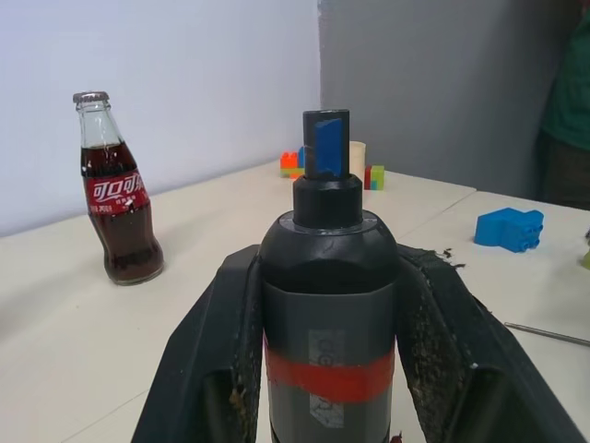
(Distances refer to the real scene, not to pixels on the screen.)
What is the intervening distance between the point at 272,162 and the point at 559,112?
661 mm

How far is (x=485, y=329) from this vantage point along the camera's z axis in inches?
2.48

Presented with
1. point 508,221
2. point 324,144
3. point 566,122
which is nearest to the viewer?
point 324,144

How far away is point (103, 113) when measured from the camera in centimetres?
33.4

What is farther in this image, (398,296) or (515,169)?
(515,169)

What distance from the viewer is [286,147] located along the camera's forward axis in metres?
0.863

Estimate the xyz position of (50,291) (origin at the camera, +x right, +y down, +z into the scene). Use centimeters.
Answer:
(-24.2, 6.4, 36.4)

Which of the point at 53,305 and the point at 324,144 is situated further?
the point at 53,305

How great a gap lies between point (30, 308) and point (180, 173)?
381 millimetres

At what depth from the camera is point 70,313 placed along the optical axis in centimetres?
32.9

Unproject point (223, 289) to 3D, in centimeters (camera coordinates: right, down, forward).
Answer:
(-1.4, 1.3, 7.6)

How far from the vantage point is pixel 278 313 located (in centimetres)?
8.2

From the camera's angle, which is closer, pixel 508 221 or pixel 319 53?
pixel 508 221

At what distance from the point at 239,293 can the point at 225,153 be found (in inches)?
27.30

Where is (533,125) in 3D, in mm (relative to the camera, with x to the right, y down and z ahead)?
(572, -242, 856)

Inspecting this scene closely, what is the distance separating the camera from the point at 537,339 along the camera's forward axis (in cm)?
27.1

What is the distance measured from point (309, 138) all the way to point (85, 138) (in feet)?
1.077

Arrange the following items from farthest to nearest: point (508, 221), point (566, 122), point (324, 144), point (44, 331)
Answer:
point (566, 122)
point (508, 221)
point (44, 331)
point (324, 144)

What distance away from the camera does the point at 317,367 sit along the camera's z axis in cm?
8.2

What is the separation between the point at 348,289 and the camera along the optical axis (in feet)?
0.250

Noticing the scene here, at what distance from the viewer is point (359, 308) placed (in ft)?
0.254

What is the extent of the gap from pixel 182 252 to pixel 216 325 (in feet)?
1.268

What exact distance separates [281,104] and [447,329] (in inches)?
31.80
